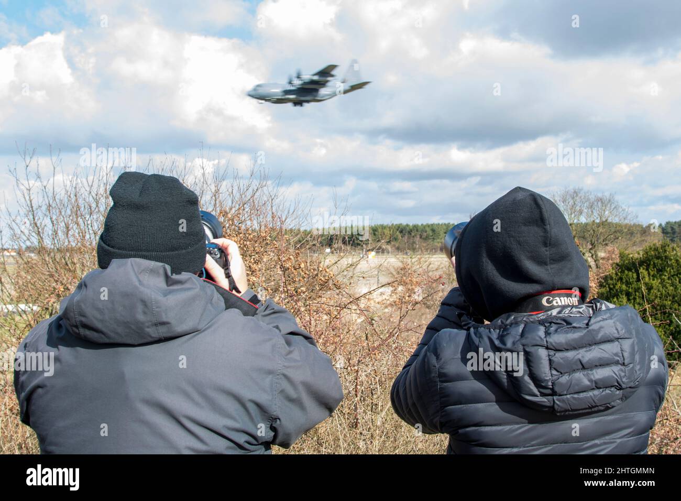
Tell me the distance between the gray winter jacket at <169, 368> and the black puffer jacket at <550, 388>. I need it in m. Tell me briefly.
The distance is about 0.78 m.
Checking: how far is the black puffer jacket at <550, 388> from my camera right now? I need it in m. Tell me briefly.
I'd say 1.50 m.
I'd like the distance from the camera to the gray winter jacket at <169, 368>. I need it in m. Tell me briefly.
Close to 1.50 m.
